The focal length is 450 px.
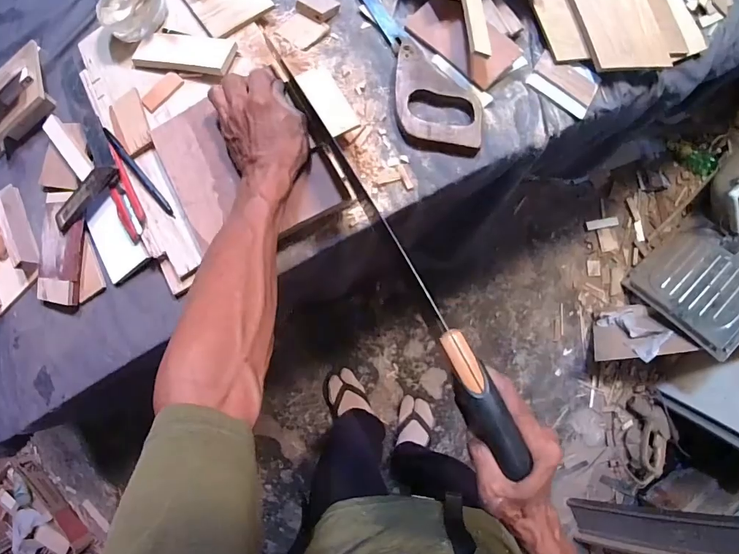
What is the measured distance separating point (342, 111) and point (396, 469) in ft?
3.428

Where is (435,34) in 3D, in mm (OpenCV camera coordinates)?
(84, -303, 496)

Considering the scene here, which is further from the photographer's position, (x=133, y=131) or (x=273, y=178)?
(x=133, y=131)

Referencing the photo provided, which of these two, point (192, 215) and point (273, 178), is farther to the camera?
point (192, 215)

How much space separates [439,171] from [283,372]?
949 millimetres

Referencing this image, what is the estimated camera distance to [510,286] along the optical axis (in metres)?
1.258

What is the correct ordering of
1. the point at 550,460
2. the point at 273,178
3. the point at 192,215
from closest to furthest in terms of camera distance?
the point at 550,460
the point at 273,178
the point at 192,215

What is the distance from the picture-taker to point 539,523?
0.326 metres

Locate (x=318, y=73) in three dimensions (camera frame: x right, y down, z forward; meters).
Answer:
(-0.053, -0.226, 0.460)

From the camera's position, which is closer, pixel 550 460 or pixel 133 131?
pixel 550 460

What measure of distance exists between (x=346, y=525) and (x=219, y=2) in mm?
714

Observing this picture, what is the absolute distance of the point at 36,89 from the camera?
0.455 meters

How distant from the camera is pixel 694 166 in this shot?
1.234 m

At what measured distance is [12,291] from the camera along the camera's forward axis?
490mm

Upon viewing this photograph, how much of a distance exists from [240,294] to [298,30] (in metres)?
0.379

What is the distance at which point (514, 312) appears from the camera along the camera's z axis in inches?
49.49

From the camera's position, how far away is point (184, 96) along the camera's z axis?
1.544ft

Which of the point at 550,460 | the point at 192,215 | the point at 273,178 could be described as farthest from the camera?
the point at 192,215

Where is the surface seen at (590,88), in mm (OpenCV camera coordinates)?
(295, -254, 506)

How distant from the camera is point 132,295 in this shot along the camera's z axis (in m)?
0.482

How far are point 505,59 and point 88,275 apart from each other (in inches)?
22.93

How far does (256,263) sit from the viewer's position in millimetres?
332

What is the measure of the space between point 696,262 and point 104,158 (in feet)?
4.868
